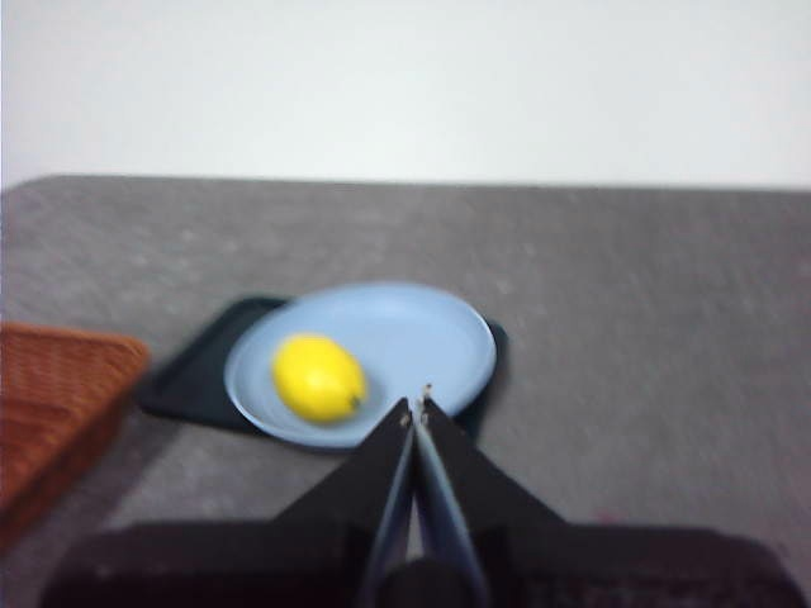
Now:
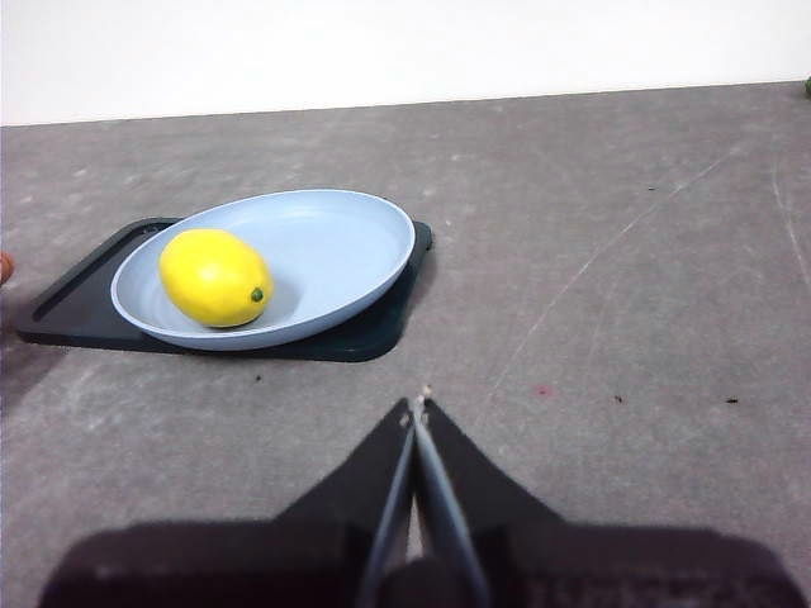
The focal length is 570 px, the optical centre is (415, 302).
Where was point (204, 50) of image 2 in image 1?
[302, 125]
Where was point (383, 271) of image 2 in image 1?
[462, 378]
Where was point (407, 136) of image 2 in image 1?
[483, 221]
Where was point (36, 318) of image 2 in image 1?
[156, 392]
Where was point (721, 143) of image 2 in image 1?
[792, 259]
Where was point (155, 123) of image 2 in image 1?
[252, 186]
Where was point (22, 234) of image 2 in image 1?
[139, 298]
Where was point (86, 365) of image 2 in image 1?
[200, 444]
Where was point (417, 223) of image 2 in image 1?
[493, 326]
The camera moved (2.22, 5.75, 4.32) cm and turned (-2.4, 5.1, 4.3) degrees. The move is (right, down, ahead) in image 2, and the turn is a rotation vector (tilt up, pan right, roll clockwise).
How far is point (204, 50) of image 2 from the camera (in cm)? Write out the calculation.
Match in image 1: (302, 125)
Lens distortion: small
Without the rotation = (302, 125) rotated by (2.4, -5.1, -4.3) degrees = (232, 105)
Parallax in y = 105 - 50 = 55 px
Pixels from centre = 105 - 302 = -197 px
Depth = (focal length × move down - pixels from centre × move ahead) / parallax = (570 × 5.75 - (-197) × 4.32) / 55 = (3277.5 - (-851.04)) / 55 = 4128.54 / 55 = 75.1 cm
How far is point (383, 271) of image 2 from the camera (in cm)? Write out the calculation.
Match in image 1: (462, 378)
Lens distortion: small
Without the rotation = (462, 378) rotated by (2.4, -5.1, -4.3) degrees = (416, 352)
Parallax in y = 352 - 271 = 81 px
Pixels from centre = 352 - 302 = 50 px
Depth = (focal length × move down - pixels from centre × move ahead) / parallax = (570 × 5.75 - 50 × 4.32) / 81 = (3277.5 - 216) / 81 = 3061.5 / 81 = 37.8 cm
